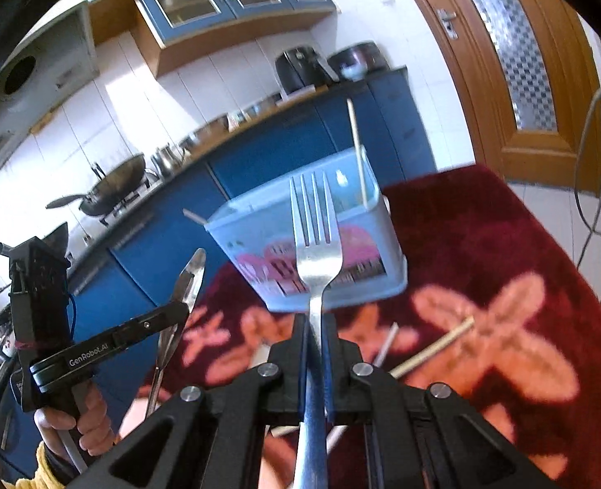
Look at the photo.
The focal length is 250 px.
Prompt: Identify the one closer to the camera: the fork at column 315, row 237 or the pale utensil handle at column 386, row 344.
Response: the fork

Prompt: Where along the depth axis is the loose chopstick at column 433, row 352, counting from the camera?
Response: 0.168 metres

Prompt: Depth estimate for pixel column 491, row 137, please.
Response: 1.018 metres

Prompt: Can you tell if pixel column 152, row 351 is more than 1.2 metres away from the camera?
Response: no

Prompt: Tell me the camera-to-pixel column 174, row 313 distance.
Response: 0.191 metres

